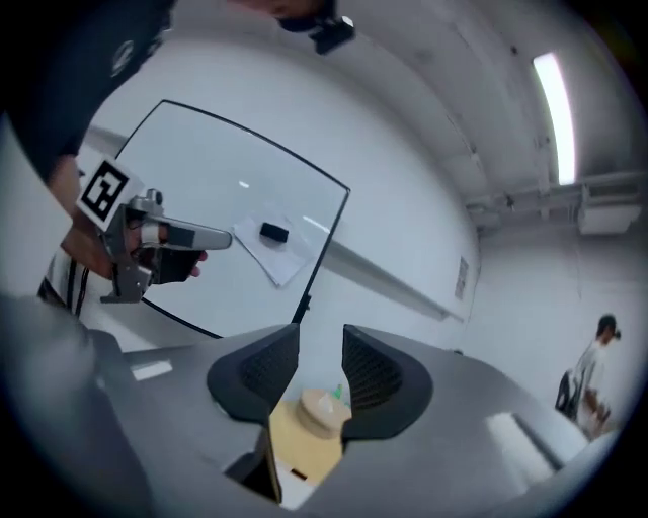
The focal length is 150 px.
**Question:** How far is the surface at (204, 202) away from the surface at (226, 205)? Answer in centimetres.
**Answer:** About 9.5 cm.

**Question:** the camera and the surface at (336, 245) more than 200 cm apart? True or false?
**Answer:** False.

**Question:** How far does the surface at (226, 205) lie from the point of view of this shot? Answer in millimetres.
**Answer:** About 543 mm.

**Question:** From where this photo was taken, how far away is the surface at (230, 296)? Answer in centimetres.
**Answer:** About 54.3 cm.

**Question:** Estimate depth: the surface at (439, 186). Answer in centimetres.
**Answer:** About 149.5 cm.

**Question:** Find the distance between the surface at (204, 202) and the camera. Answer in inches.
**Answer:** About 19.9 in.

